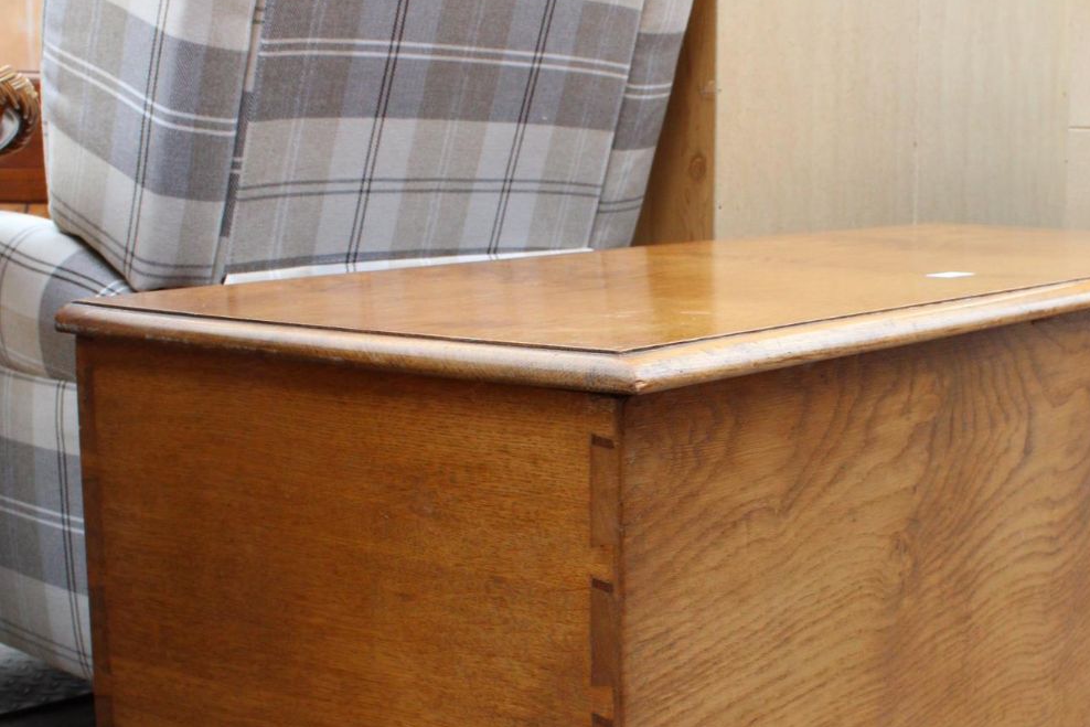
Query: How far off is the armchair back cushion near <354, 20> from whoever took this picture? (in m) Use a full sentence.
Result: The armchair back cushion near <354, 20> is at a depth of 2.60 m.
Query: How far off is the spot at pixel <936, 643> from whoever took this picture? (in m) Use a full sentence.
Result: The spot at pixel <936, 643> is at a depth of 2.25 m.
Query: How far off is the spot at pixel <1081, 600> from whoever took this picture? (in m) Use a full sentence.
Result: The spot at pixel <1081, 600> is at a depth of 2.50 m.
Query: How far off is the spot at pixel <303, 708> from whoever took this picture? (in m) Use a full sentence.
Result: The spot at pixel <303, 708> is at a depth of 2.08 m.
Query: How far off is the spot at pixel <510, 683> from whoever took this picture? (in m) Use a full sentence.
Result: The spot at pixel <510, 683> is at a depth of 1.96 m.
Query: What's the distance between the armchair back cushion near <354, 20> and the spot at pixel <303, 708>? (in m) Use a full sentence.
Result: The distance from the armchair back cushion near <354, 20> to the spot at pixel <303, 708> is 0.82 m.
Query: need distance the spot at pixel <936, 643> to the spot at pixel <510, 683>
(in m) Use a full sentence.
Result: The spot at pixel <510, 683> lies at a distance from the spot at pixel <936, 643> of about 0.46 m.
